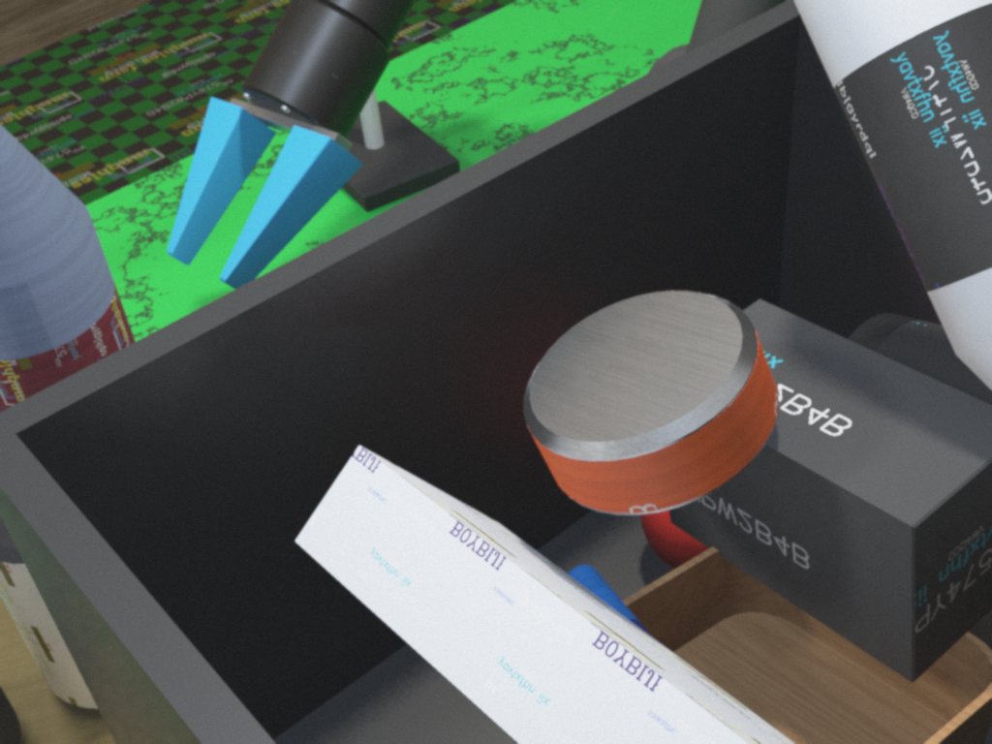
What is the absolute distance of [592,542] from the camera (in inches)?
24.65

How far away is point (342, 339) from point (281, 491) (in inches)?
2.57

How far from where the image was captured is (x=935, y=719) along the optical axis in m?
0.489

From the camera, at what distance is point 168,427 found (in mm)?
435

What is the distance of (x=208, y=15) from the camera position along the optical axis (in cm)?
294.2

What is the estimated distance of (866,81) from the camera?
404mm

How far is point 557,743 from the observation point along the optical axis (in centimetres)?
34.2

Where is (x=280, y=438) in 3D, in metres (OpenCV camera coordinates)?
(-0.080, 0.025, 0.473)

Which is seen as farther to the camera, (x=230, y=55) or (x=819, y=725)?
(x=230, y=55)

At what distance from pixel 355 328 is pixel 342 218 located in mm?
410

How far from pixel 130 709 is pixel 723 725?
0.625 feet

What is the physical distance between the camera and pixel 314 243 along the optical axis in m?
0.849

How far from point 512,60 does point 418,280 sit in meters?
0.580

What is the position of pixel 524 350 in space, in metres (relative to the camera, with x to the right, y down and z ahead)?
(0.012, -0.009, 0.544)

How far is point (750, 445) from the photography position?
41.9 cm

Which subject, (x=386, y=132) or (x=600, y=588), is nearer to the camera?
(x=600, y=588)

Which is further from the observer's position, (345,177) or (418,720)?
(345,177)
